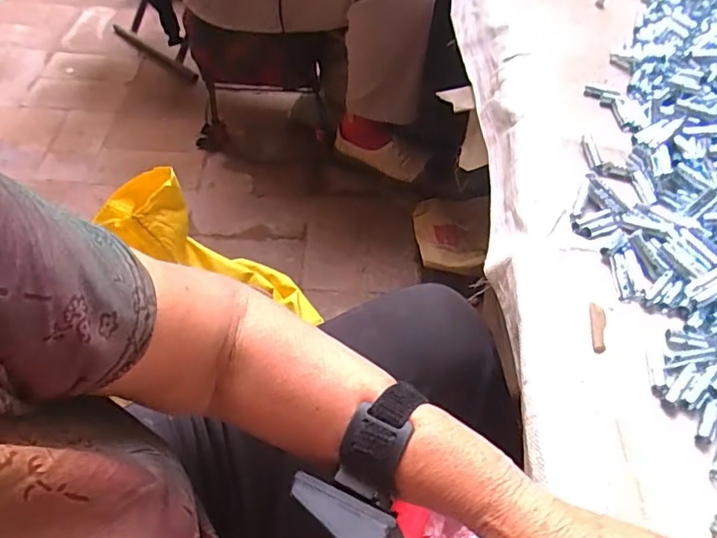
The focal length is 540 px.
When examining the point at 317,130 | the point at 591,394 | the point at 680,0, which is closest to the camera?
the point at 591,394

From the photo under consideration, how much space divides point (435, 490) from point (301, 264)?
2.385 ft

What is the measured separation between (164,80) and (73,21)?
0.392 meters

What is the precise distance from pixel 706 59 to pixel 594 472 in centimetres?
46.9

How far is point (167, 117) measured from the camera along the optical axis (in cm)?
122.2

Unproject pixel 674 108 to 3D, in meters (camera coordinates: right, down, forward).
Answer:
(0.320, -0.163, 0.546)

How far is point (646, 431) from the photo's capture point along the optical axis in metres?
0.373

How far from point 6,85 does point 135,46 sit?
32.1 cm

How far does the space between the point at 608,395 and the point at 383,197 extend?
2.580 ft

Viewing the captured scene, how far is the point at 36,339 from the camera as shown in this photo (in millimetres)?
228

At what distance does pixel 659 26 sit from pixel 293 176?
706 mm

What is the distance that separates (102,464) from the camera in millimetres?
239

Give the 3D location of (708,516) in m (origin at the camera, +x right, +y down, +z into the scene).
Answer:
(0.223, 0.157, 0.343)

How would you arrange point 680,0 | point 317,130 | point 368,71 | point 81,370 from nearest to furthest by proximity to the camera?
point 81,370
point 680,0
point 368,71
point 317,130

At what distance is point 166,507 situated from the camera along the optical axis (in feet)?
0.896

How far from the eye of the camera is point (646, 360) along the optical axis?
400mm

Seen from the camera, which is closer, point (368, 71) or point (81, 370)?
point (81, 370)

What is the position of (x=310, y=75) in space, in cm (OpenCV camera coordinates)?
(-9.5, -38.6, 107.4)

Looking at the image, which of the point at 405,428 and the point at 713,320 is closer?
the point at 405,428

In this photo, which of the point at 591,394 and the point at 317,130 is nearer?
the point at 591,394

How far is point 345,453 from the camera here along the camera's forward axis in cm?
31.1

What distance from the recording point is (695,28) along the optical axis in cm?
64.7

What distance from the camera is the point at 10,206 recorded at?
0.220 m
